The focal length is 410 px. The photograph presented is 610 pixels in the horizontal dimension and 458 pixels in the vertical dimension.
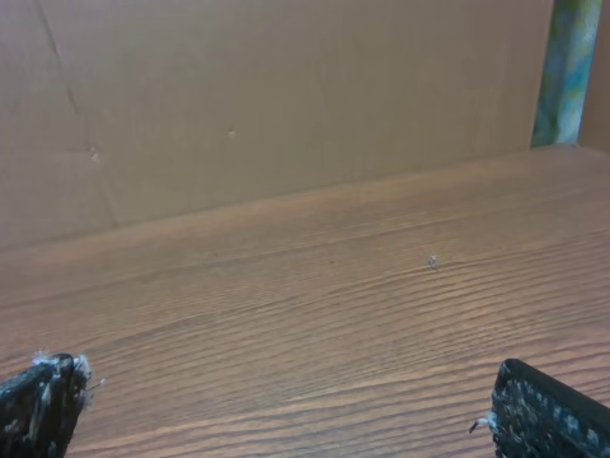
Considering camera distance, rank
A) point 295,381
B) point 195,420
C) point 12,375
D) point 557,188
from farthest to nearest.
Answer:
point 557,188 > point 12,375 > point 295,381 > point 195,420

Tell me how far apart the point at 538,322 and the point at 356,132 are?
37.3 cm

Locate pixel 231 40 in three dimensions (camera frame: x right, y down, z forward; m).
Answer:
(-0.095, -0.246, 0.532)

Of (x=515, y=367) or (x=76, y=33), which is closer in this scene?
(x=515, y=367)

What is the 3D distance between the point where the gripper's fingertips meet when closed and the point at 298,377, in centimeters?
24.1

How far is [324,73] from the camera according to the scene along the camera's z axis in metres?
0.572

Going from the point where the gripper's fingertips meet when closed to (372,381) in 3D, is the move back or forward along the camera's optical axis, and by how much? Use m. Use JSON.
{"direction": "forward", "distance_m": 0.215}

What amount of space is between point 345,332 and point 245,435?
120mm

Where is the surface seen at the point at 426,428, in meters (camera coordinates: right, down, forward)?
(0.080, 0.131, 0.273)

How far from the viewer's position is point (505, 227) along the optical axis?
481mm

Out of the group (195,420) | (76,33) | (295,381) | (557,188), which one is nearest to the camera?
(195,420)

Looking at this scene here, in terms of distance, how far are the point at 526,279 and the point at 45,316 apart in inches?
19.35

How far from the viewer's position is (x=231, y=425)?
0.954 feet

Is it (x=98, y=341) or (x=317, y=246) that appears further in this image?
(x=317, y=246)

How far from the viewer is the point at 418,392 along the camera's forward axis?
0.974 ft

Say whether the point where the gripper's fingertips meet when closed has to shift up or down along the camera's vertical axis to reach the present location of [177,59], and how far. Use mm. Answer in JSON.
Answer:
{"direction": "up", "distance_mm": 255}

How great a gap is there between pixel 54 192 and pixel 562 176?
2.350ft

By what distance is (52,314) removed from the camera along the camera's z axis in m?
0.433

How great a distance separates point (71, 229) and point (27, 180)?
0.090 metres

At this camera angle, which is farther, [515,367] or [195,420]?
[195,420]

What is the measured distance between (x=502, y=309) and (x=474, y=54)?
406 millimetres

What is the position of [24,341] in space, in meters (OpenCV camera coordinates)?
(-0.277, 0.111, 0.397)

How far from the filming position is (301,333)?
1.193 feet

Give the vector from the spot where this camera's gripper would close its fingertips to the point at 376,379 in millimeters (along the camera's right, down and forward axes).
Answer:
(56, 79, 216)

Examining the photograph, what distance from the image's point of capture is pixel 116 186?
58.7 centimetres

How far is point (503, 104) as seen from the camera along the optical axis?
639 mm

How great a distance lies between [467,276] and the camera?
0.408m
